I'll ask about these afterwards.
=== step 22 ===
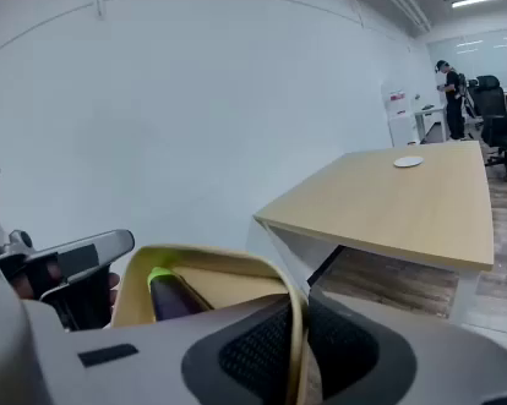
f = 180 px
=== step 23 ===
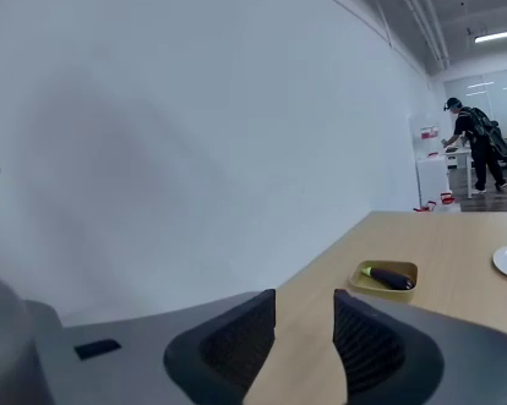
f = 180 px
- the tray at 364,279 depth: 41.3 cm
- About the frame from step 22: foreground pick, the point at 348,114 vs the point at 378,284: the point at 378,284
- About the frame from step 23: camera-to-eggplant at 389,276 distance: 34.7 cm
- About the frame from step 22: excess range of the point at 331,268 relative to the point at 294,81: 29.5 cm
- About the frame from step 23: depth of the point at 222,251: 49.6 cm
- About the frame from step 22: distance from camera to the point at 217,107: 89.4 cm
